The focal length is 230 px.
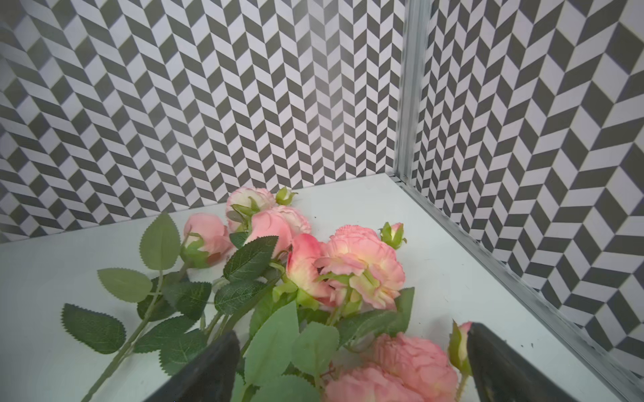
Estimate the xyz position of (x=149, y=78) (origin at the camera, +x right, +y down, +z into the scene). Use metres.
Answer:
(-0.283, -0.187, 0.360)

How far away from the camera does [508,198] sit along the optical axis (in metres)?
0.315

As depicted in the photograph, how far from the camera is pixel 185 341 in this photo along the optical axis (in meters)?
0.182

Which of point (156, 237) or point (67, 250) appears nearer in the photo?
point (156, 237)

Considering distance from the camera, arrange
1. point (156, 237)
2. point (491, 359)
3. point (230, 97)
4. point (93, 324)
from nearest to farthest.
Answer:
point (491, 359) < point (93, 324) < point (156, 237) < point (230, 97)

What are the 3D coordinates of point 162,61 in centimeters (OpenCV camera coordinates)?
(-25.8, -21.0, 35.4)

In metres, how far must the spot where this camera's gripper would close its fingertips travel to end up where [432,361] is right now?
0.099

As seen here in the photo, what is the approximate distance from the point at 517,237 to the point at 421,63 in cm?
32.6

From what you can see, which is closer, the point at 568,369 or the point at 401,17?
the point at 568,369

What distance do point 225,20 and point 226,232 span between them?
30.6 cm

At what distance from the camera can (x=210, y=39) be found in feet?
1.164

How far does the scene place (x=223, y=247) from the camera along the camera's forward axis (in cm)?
31.2

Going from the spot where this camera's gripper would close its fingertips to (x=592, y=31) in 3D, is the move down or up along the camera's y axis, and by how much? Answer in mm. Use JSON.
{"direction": "up", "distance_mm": 199}

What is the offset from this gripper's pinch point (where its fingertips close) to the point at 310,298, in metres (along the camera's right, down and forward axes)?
(-0.020, 0.033, 0.120)

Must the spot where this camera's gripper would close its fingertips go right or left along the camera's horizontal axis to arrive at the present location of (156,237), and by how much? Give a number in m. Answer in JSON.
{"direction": "left", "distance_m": 0.188}

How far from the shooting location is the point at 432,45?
402 mm

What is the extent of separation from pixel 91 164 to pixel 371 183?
1.680 feet

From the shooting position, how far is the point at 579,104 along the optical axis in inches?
8.84

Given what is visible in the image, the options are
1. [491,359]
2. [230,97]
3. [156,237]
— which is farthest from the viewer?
[230,97]

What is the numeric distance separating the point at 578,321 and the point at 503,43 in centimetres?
32.6

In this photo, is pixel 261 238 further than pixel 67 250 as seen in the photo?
No

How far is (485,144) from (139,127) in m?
0.560

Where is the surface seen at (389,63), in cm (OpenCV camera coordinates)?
(12.6, -26.1, 44.8)

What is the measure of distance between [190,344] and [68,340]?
15.3 cm

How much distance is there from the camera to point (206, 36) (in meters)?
0.352

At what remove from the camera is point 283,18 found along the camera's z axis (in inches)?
14.53

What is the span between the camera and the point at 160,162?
1.359 ft
